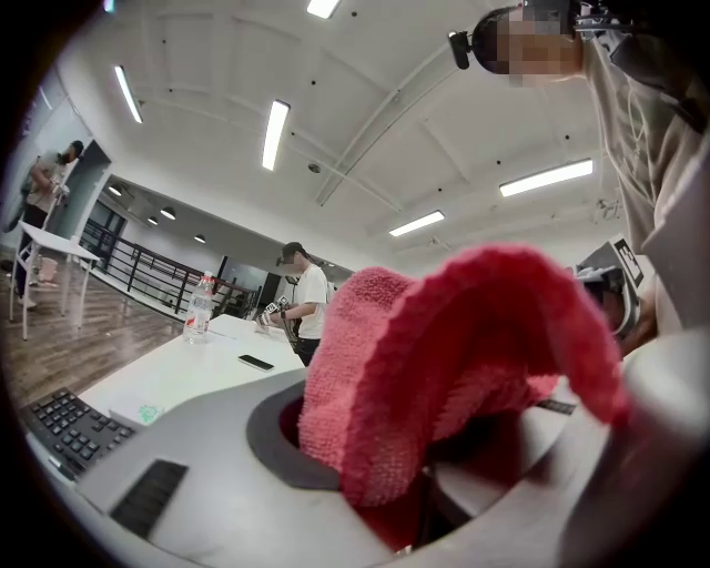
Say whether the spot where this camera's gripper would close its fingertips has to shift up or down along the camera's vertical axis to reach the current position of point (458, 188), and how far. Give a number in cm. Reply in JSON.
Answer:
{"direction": "up", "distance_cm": 149.1}

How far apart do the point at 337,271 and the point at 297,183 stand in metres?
2.87

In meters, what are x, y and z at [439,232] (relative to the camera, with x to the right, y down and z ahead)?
(1.576, -0.979, 3.484)

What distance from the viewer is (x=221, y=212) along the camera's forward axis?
245.6 centimetres

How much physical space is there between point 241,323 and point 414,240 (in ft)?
12.79

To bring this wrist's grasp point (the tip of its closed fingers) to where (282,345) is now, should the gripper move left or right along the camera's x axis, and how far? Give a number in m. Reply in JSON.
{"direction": "left", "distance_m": 0.558}

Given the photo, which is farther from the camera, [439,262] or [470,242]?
[439,262]

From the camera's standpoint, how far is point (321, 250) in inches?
143.07

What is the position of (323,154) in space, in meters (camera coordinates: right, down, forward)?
(-0.802, -2.149, 2.504)

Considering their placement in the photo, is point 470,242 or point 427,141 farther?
point 470,242

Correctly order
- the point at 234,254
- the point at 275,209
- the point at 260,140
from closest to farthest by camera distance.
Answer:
the point at 260,140
the point at 275,209
the point at 234,254

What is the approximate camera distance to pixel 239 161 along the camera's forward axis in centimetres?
253.7

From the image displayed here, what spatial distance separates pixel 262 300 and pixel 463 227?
23.622 ft

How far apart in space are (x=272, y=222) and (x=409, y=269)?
3.54m

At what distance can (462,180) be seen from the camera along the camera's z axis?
2280mm

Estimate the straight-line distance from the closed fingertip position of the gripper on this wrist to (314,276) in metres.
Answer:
1.31

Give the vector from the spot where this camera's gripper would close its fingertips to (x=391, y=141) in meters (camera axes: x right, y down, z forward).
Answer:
(0.290, -1.876, 1.767)

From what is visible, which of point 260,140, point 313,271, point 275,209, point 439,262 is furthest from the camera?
point 439,262

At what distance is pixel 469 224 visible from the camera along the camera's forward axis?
2.91m

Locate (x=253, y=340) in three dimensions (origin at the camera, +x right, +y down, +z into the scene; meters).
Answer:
(-0.681, 0.377, 0.835)

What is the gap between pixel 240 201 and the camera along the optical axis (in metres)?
2.66

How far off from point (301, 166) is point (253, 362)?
348.1 cm

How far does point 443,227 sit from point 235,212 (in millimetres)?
4223

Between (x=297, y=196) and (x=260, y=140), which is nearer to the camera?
(x=260, y=140)

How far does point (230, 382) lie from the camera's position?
0.36 m

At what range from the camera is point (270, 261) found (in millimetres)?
6288

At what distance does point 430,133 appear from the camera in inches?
65.77
